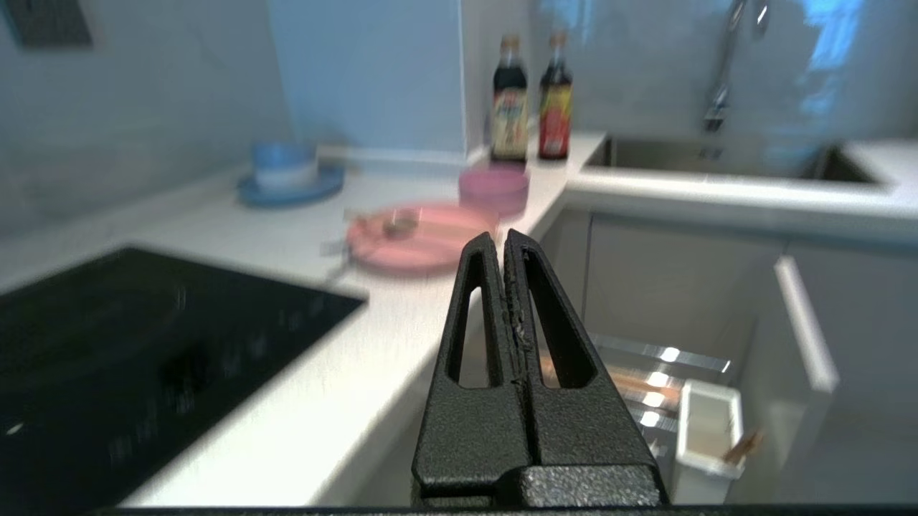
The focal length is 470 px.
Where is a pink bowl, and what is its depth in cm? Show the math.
Location: (485, 194)
Endpoints: (460, 192), (528, 192)
Size in pixels = 528 - 460 = 68 px
Actual size: about 10.1 cm
Depth = focal length * actual size / size in pixels = 470 * 10.1 / 68 = 69.8 cm
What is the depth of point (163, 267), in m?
0.570
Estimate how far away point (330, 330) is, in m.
0.454
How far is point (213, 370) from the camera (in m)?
0.406
